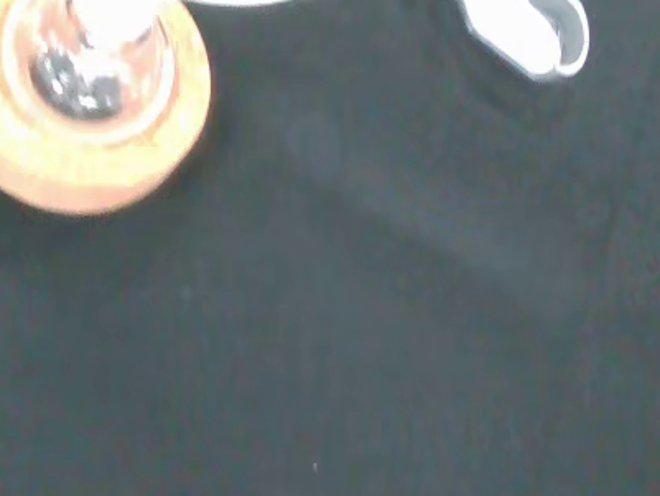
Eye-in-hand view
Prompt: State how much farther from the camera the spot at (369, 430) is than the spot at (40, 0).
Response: 5.0 cm

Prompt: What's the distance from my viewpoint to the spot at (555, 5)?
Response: 41.7 cm

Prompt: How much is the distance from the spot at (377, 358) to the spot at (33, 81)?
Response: 15.2 cm

